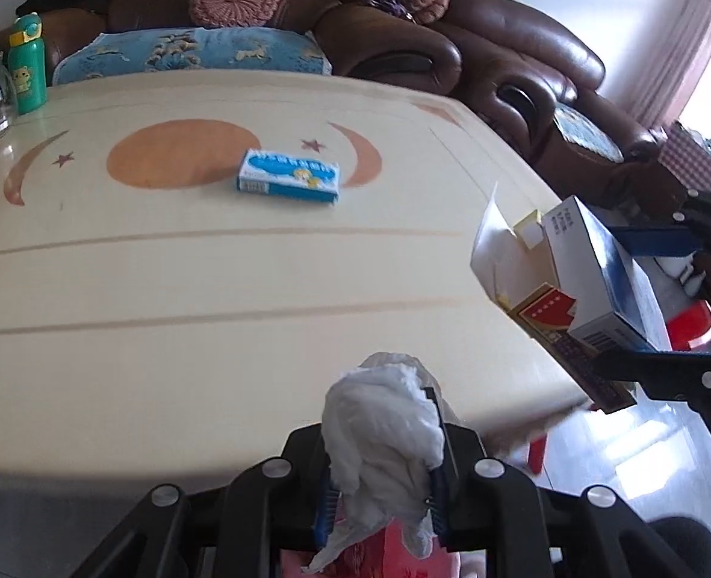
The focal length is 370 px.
Operator: Give me the range from the camera to the crumpled white tissue at [382, 436]. Answer in inches. Number only.
Robot: 3.1
Operator: What's the spatial distance between the crumpled white tissue at [382, 436] and the small blue box at [290, 177], in inches? Number only.
Robot: 13.8
Operator: Which is the more distant of the cream oval table at [147, 292] and pixel [668, 165]?
Robot: pixel [668, 165]
Operator: The brown sofa at [418, 45] vs pixel [98, 215]: how much deeper into the scene is the first, in inches? Number only.
Robot: 29.2
Operator: Which has more distance from the camera: pixel [223, 34] or the small blue box at [290, 177]?
Robot: pixel [223, 34]
